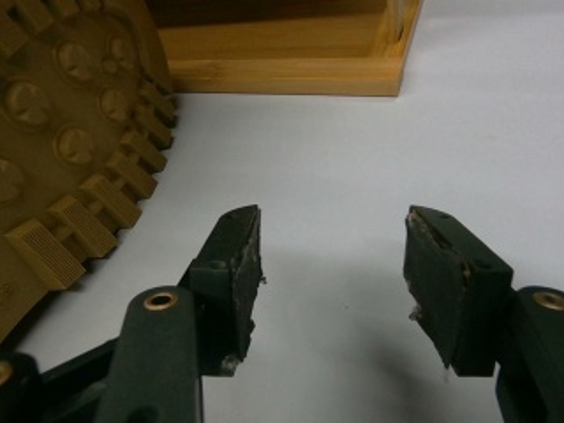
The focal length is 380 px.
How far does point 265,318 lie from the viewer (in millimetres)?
135

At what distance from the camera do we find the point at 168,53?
10.84 inches

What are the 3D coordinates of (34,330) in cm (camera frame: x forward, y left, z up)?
(15.6, 9.8, -4.7)

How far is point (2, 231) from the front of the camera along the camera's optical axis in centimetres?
12.8

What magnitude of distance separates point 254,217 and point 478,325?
0.174 feet

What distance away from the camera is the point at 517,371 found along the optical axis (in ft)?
0.207

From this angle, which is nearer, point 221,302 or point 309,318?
point 221,302

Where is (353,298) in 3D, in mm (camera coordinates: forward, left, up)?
(131, -25, -30)

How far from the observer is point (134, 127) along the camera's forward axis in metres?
0.180

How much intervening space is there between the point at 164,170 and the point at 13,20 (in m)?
0.088

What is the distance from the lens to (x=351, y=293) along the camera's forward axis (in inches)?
5.20

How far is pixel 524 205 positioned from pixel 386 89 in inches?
3.45

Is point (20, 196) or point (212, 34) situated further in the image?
point (212, 34)

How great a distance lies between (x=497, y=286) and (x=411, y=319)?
0.060m

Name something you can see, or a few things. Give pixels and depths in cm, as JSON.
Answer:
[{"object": "lugged sole", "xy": [25, 166], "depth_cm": 13.0}]

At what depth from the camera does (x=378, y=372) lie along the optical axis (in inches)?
4.49

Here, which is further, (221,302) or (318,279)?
(318,279)

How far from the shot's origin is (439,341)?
76 millimetres
